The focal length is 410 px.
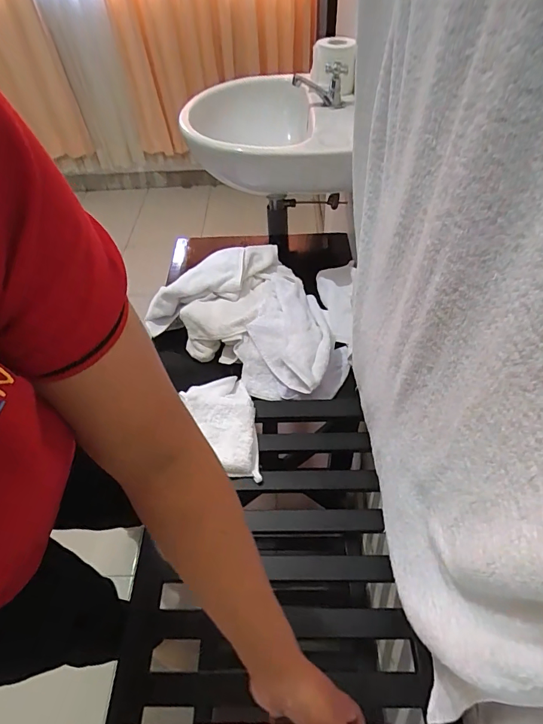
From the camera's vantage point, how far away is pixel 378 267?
55.9 centimetres

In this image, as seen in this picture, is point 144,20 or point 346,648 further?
point 144,20

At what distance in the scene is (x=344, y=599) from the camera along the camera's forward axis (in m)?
0.534

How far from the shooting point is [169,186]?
250.3 centimetres

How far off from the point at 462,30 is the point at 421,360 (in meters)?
0.259

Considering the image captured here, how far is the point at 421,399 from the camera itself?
1.368ft

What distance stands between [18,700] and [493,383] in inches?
50.62

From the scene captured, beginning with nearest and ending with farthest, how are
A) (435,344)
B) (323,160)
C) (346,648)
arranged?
(435,344), (346,648), (323,160)

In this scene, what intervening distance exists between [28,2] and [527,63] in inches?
97.76

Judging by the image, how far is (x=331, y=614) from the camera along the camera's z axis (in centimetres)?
52.2

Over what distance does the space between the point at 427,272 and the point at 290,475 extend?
0.403 metres

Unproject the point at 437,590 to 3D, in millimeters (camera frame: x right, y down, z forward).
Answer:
(164, 226, 401)

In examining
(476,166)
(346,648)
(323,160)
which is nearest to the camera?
(476,166)

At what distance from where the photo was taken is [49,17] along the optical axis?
187.6 cm

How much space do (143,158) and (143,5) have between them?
26.35 inches

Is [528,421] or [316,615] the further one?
[316,615]

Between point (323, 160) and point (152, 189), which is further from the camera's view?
point (152, 189)

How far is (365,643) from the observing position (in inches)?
19.67

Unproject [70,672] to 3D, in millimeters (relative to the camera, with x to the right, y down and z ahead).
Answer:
(-492, 760, 993)

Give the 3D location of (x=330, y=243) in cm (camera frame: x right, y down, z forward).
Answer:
(17.4, -34.9, 120.1)

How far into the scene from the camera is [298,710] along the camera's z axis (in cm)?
35.7

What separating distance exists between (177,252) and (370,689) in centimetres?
106.1

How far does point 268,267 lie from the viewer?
923 millimetres
